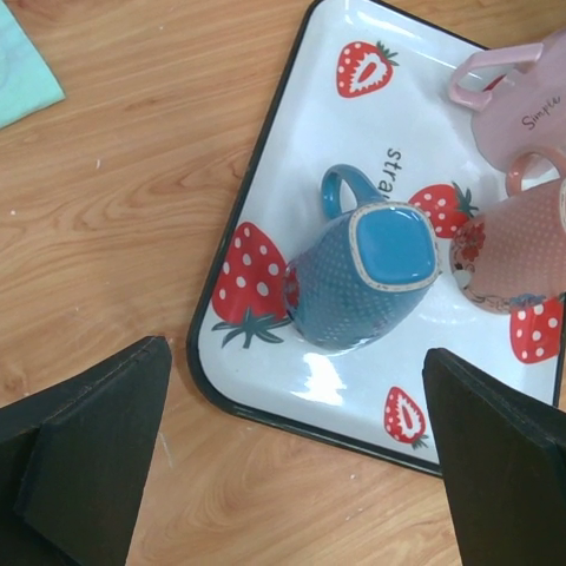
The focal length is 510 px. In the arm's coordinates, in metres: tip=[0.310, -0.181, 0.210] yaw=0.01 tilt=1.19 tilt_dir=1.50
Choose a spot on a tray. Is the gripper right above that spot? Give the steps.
Tray: at (380, 124)
Where the gripper would land: (237, 402)
Gap right in the picture ≈ 0.104 m
Gap up in the picture ≈ 0.224 m
Picture right, in the arm's axes = (cos(yaw), sin(yaw)) = (cos(0.01), sin(0.01)) = (1.000, 0.010)
Picture up, in the arm's axes = (-sin(yaw), cos(yaw)) = (-0.010, 1.000)
Move = gap right × picture right + gap up × picture up = 0.104 × (1.000, 0.010) + 0.224 × (-0.010, 1.000) = (0.102, 0.225) m
New position = tip + move = (0.310, -0.181) + (0.102, 0.225) = (0.412, 0.044) m
Length of the move = √(0.102² + 0.225²) = 0.247 m
Lined up (within 0.02 m)? 0.247 ≥ 0.02, so no
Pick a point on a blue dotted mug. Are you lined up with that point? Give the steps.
Blue dotted mug: at (360, 277)
Where the gripper would land: (237, 402)
Gap right in the picture ≈ 0.052 m
Gap up in the picture ≈ 0.057 m
Picture right, in the arm's axes = (cos(yaw), sin(yaw)) = (cos(0.01), sin(0.01)) = (1.000, 0.010)
Picture up, in the arm's axes = (-sin(yaw), cos(yaw)) = (-0.010, 1.000)
Move = gap right × picture right + gap up × picture up = 0.052 × (1.000, 0.010) + 0.057 × (-0.010, 1.000) = (0.051, 0.058) m
New position = tip + move = (0.310, -0.181) + (0.051, 0.058) = (0.361, -0.123) m
Length of the move = √(0.051² + 0.058²) = 0.077 m
Lined up (within 0.02 m)? 0.077 ≥ 0.02, so no
